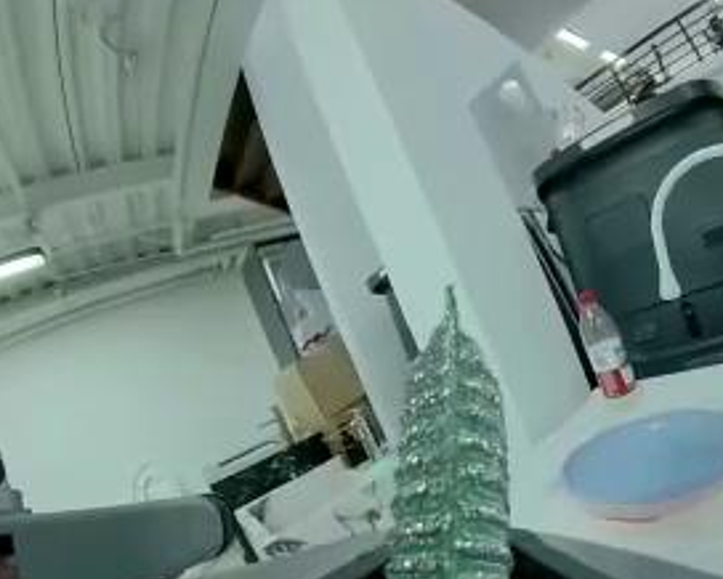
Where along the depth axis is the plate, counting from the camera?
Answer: 1.4 ft
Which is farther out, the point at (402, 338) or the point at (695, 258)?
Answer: the point at (402, 338)
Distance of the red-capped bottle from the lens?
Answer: 1.9 ft
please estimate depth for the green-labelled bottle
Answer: I don't see the green-labelled bottle anywhere in the frame.
